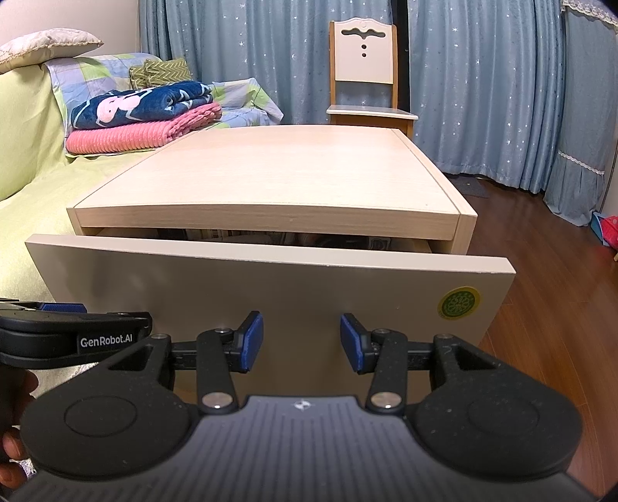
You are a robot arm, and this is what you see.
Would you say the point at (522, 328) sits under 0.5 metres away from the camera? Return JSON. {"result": false}
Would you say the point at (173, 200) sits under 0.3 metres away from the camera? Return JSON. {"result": true}
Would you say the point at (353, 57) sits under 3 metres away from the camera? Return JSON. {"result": true}
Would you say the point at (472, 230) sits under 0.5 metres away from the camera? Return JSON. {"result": true}
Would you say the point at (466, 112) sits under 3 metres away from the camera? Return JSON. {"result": true}
